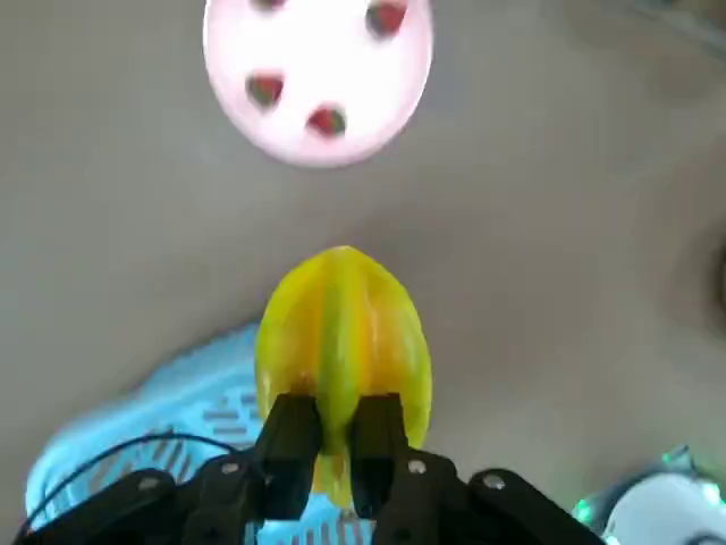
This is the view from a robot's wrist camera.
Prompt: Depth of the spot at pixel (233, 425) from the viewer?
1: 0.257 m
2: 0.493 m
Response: 2: 0.493 m

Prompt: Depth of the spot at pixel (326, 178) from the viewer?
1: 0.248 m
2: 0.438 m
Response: 2: 0.438 m

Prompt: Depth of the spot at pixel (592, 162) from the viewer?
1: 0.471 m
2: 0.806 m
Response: 1: 0.471 m

